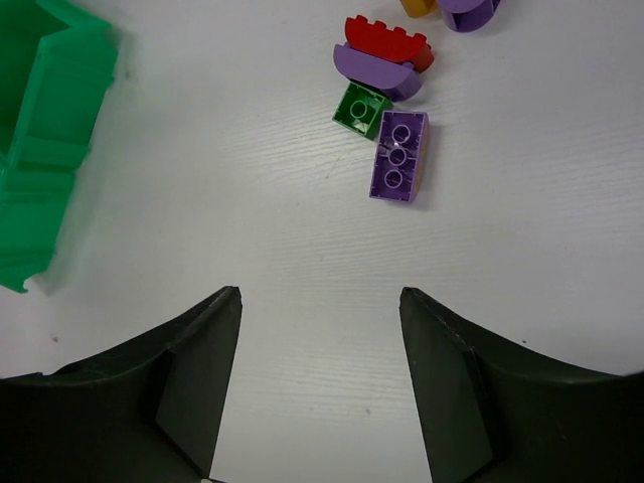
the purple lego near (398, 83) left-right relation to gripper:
right
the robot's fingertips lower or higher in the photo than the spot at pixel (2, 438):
higher
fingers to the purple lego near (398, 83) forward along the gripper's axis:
175 millimetres
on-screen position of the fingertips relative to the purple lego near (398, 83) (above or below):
below
